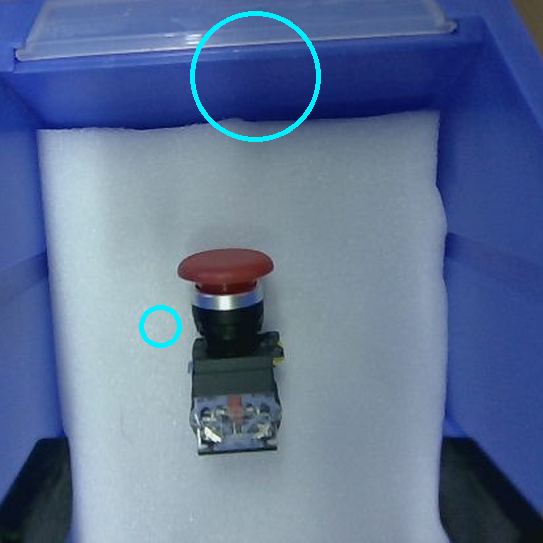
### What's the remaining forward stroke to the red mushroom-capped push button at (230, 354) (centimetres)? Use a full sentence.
The remaining forward travel before the fingers are even with the red mushroom-capped push button at (230, 354) is 8.0 cm.

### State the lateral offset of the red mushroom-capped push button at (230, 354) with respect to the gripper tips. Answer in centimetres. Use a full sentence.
For the fingers to line up with the red mushroom-capped push button at (230, 354), the hand should shift 0.6 cm left.

